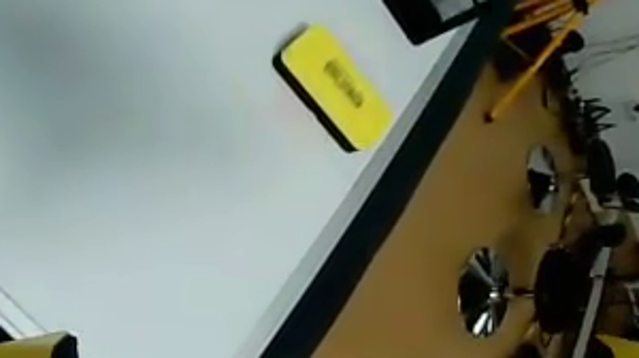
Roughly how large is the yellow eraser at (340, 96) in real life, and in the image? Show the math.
Actual span: about 11.0 cm
Edges: (295, 39), (376, 141)
Span in the image = sqrt((376 - 295)^2 + (141 - 39)^2) = 130 px
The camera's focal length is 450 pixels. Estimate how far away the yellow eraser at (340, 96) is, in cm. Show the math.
Depth = focal length * actual span / span in the image = 450 * 11.0 / 130 = 38.1 cm
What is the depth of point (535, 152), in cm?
220.7
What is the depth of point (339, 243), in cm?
37.3
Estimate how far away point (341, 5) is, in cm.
42.8
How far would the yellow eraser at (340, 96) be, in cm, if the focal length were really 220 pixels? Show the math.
Depth = focal length * actual span / span in the image = 220 * 11.0 / 130 = 18.6 cm
